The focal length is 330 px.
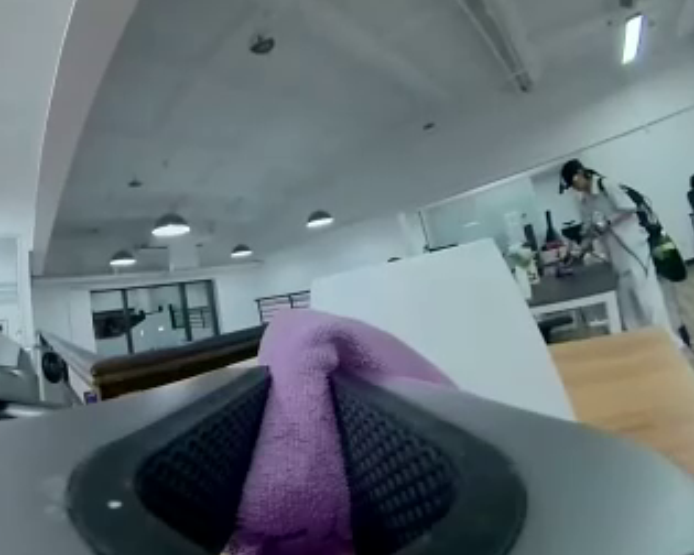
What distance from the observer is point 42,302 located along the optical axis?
520.1cm

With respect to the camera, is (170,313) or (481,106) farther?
(170,313)

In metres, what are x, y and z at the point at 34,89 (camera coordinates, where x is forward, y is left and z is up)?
(2.286, 3.438, 1.939)

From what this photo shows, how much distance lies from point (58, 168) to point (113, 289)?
518.1 cm

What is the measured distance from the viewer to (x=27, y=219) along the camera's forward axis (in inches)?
135.89

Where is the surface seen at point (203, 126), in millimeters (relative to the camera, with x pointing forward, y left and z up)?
(4183, 2073, 2163)

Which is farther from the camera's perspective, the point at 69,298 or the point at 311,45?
the point at 69,298

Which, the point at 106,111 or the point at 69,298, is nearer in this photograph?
the point at 106,111

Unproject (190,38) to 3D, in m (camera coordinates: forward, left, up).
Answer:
(2.479, 1.510, 2.324)

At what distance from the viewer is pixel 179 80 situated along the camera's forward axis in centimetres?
304.9

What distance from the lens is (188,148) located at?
4.657 metres

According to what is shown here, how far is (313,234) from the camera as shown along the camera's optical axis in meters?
6.719

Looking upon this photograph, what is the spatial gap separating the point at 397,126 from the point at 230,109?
3269 millimetres

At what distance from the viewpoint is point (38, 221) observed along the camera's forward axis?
8.435 ft

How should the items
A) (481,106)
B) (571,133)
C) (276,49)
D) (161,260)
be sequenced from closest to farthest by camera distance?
(276,49) → (571,133) → (481,106) → (161,260)

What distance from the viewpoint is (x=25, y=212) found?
11.235 ft

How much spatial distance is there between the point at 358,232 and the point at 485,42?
4.066 meters

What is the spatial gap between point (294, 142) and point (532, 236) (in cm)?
440.8

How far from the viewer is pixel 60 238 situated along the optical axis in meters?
5.396

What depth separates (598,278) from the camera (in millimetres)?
1996

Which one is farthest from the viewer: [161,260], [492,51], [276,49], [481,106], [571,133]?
[161,260]

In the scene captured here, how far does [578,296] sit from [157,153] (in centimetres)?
552.6

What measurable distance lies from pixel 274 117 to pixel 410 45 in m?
2.224
